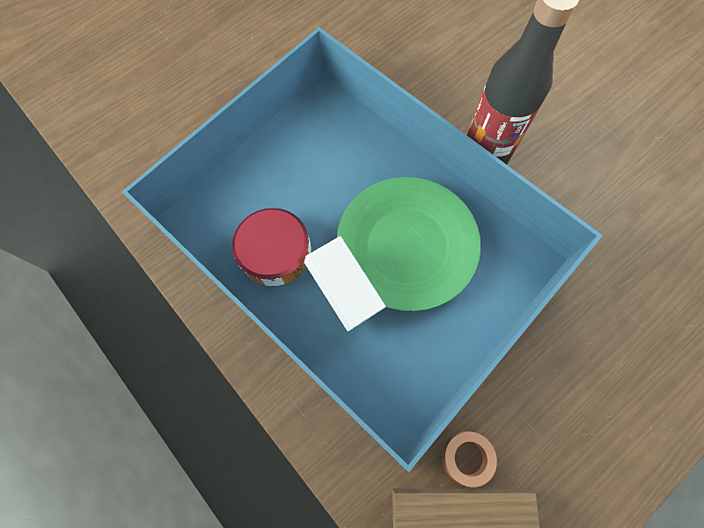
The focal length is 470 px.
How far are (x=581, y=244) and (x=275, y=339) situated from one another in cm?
33.7

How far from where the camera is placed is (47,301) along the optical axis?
43.83 inches

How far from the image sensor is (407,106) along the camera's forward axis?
0.545 metres

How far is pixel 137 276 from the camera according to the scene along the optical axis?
1.255 meters

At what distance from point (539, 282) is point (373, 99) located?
0.299 metres

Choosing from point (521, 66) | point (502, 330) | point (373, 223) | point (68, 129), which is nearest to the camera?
point (521, 66)

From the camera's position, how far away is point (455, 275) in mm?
523

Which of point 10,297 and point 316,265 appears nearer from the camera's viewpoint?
point 316,265

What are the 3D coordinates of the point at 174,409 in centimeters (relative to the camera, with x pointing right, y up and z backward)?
(-43.3, -35.5, -114.4)

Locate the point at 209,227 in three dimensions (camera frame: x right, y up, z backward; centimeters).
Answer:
(-17.0, 4.4, -56.0)

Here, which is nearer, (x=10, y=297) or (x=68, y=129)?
(x=68, y=129)

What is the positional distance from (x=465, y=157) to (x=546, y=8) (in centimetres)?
18.6

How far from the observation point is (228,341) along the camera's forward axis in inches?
20.42

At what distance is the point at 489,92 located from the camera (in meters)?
0.470

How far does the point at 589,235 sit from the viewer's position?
0.482 meters

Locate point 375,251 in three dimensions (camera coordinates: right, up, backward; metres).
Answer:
(0.027, 0.015, -0.543)

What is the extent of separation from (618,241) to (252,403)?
457 millimetres

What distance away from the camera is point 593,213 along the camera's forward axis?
563mm

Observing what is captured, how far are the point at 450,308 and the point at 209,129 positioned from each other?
0.338m

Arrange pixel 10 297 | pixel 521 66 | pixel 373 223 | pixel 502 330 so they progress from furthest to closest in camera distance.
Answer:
pixel 10 297, pixel 373 223, pixel 502 330, pixel 521 66

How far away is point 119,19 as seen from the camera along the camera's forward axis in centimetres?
66.9

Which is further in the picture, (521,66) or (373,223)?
(373,223)

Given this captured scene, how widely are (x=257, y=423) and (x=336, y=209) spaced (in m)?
0.753
